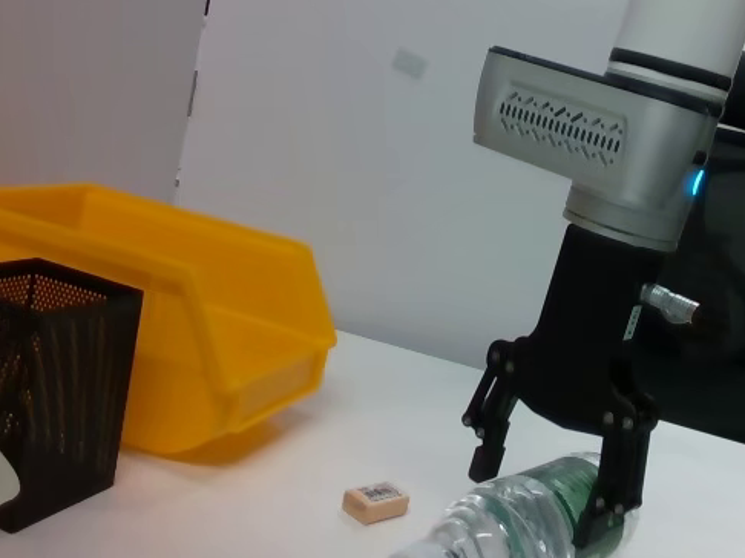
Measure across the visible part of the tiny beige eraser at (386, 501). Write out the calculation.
Real size ≈ 3.7 cm
Opposite edges: (344, 510), (409, 497)
Apparent size = √((409 - 344)² + (510 - 497)²) = 66 px
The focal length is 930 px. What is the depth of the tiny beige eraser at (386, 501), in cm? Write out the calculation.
Distance = focal length × real size / apparent size = 930 × 3.7 / 66 = 52.1 cm
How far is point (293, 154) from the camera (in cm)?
88.4
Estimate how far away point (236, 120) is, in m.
0.881
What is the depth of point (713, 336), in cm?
220.2
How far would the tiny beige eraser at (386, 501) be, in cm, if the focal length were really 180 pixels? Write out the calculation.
Distance = focal length × real size / apparent size = 180 × 3.7 / 66 = 10.1 cm
